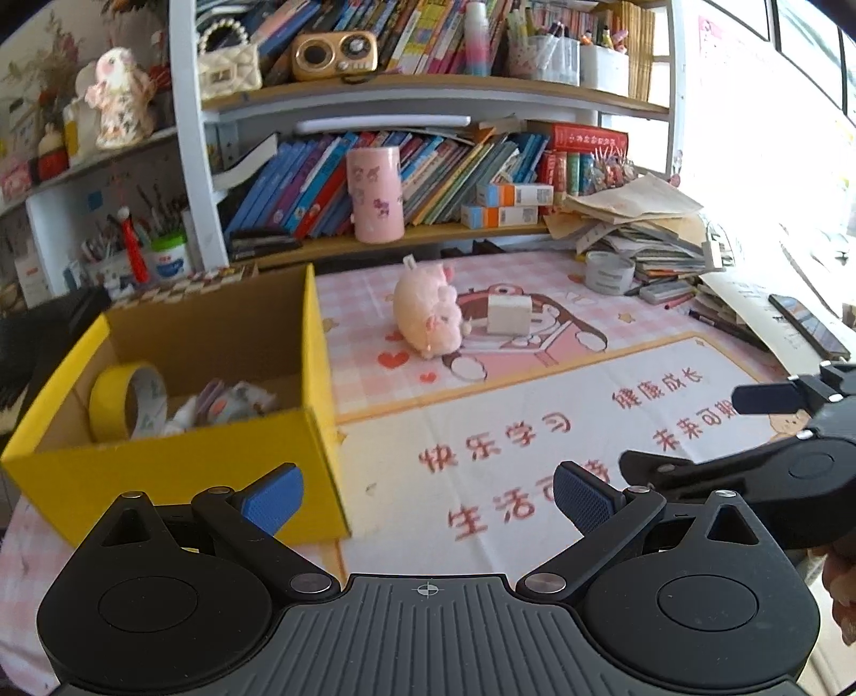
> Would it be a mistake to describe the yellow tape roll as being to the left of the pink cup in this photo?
No.
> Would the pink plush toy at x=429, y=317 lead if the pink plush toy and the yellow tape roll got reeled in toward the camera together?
No.
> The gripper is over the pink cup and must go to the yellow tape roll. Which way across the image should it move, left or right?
Left.
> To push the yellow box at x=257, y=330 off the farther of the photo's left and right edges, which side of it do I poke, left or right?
Left.
